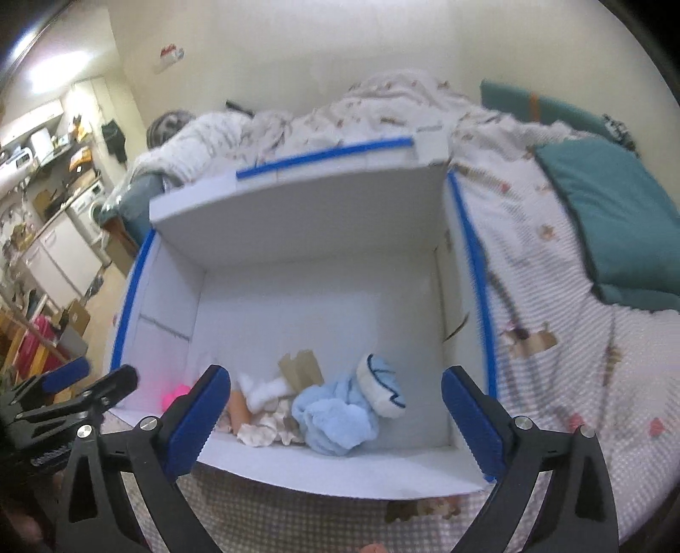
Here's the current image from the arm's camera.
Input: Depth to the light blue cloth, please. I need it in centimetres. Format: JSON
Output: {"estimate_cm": 17.8}
